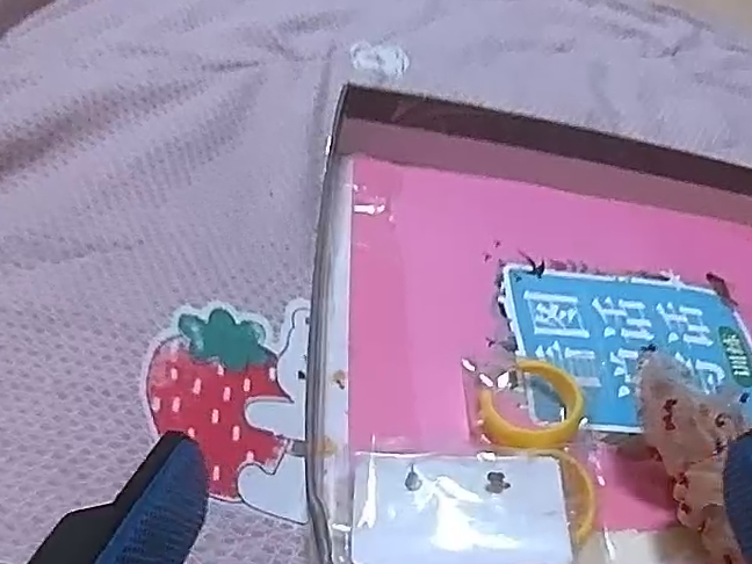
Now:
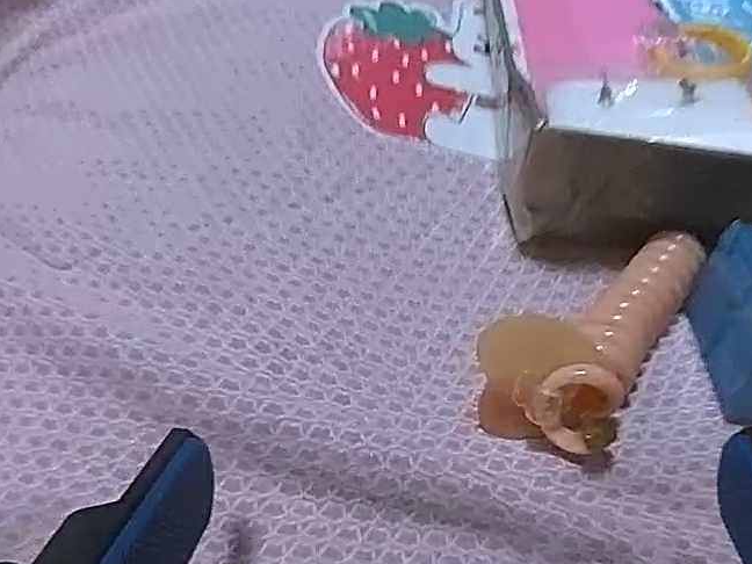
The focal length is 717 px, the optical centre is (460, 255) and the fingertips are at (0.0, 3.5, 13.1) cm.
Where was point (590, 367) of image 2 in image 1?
out of view
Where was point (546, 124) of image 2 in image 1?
out of view
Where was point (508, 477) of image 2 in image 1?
out of view
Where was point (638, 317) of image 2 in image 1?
out of view
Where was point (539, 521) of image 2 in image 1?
out of view
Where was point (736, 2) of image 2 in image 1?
[586, 299]
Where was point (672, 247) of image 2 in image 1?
out of view
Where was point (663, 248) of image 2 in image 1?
out of view
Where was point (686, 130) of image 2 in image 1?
[485, 528]
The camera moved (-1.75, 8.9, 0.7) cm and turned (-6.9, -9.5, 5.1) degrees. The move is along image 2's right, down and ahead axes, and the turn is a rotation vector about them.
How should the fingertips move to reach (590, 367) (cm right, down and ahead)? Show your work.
Same point in image 1: out of view, so can't triangulate
Estimated depth ≈ 14.8 cm
Right of the camera = (x - centre x) × depth / focal length = (590 - 460) × 14.8 / 717 = 2.7 cm
Down from the camera = (y - centre y) × depth / focal length = (367 - 255) × 14.8 / 717 = 2.3 cm
From the fingertips = (right, down, depth) - fingertips = (2.7, 2.3, 14.8) - (0.0, 3.5, 13.1) = (2.7, -1.2, 1.7) cm
Between the fingers? no
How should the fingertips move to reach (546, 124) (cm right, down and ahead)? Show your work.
Same point in image 1: out of view, so can't triangulate
Estimated depth ≈ 16.6 cm
Right of the camera = (x - centre x) × depth / focal length = (546 - 460) × 16.6 / 717 = 2.0 cm
Down from the camera = (y - centre y) × depth / focal length = (124 - 255) × 16.6 / 717 = -3.0 cm
From the fingertips = (right, down, depth) - fingertips = (2.0, -3.0, 16.6) - (0.0, 3.5, 13.1) = (2.0, -6.5, 3.5) cm
Between the fingers? no
